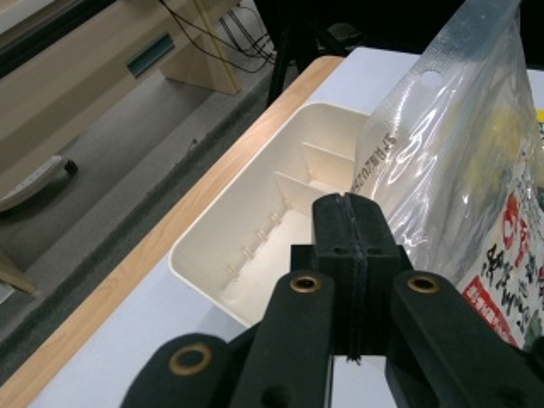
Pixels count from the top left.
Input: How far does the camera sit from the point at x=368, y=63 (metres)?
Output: ~0.56 meters
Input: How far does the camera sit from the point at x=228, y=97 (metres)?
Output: ~1.77 meters
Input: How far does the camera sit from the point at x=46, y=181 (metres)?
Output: ~1.69 meters
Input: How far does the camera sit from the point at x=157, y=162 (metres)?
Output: ~1.63 meters
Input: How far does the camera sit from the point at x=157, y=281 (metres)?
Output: ~0.44 meters
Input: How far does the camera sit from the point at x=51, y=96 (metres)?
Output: ~1.23 meters
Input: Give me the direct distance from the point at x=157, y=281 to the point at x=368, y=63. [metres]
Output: ~0.44 meters
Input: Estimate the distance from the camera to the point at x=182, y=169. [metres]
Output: ~1.55 meters
